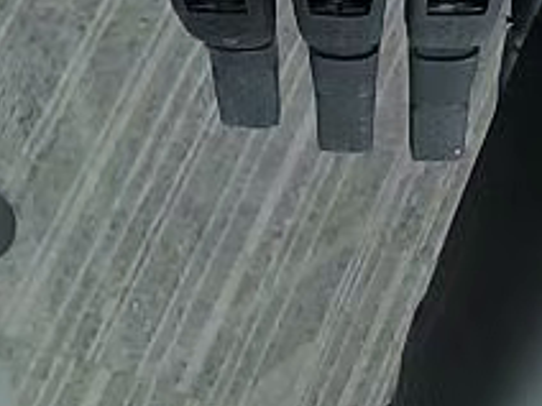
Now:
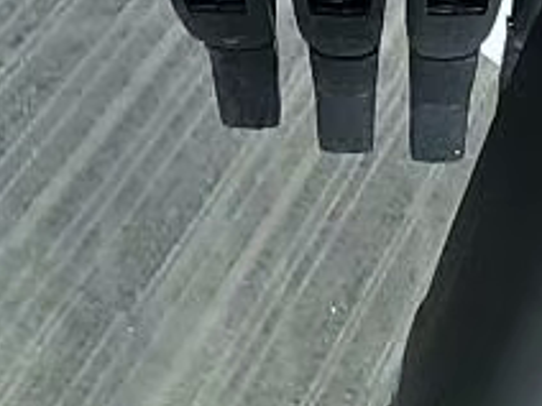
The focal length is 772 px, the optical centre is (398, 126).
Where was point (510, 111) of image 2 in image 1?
on the gripper
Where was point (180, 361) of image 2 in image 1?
out of view
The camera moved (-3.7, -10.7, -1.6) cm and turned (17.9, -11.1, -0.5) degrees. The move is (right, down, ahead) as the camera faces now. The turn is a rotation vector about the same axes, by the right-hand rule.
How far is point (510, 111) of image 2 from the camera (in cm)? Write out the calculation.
Match in image 1: it moves with the camera, so can't triangulate
Estimated depth ≈ 6.5 cm
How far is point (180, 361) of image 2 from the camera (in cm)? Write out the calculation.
Match in image 1: out of view, so can't triangulate
Estimated depth ≈ 57.2 cm
